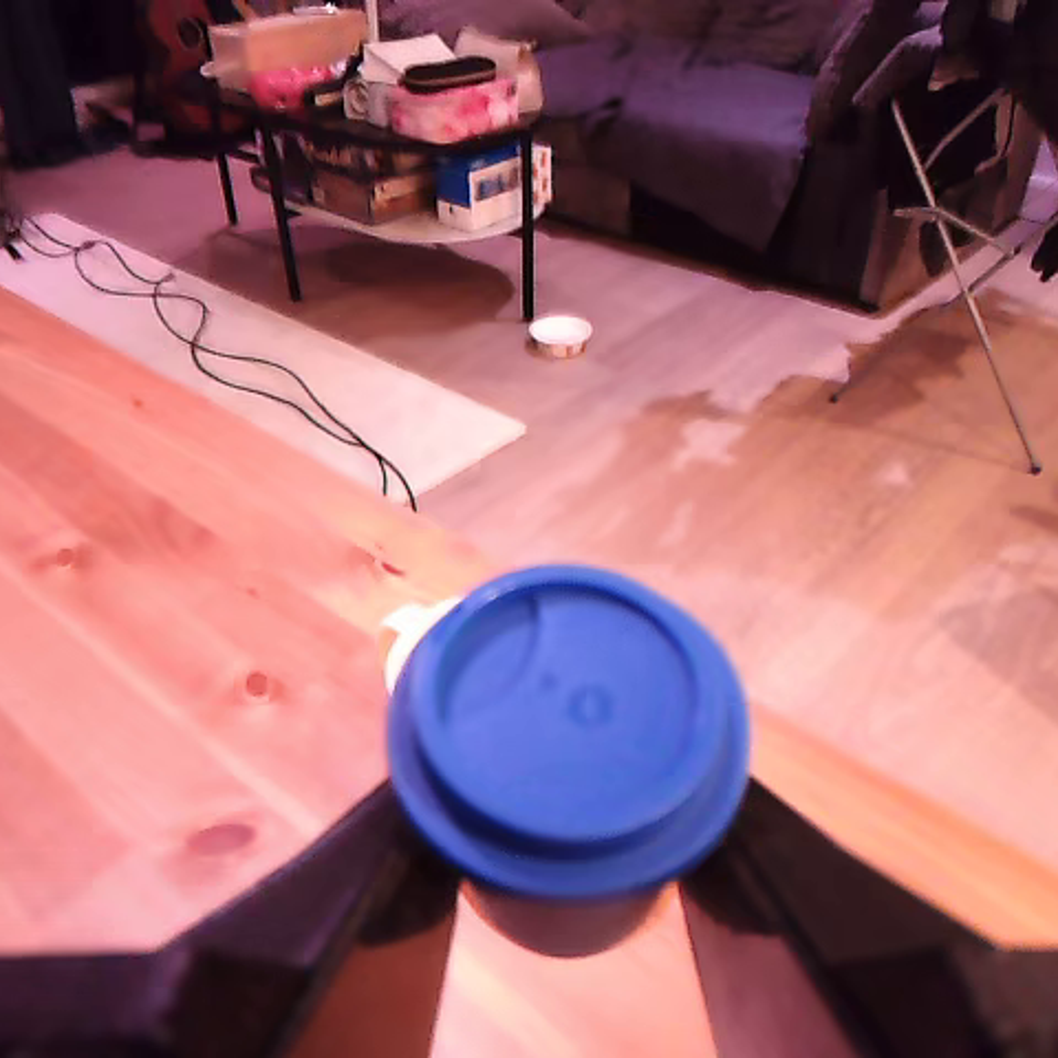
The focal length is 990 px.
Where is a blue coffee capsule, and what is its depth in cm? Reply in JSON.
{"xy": [567, 728], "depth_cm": 9.2}
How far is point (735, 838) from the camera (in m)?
0.096
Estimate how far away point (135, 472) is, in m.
0.601
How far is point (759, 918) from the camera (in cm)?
8.6
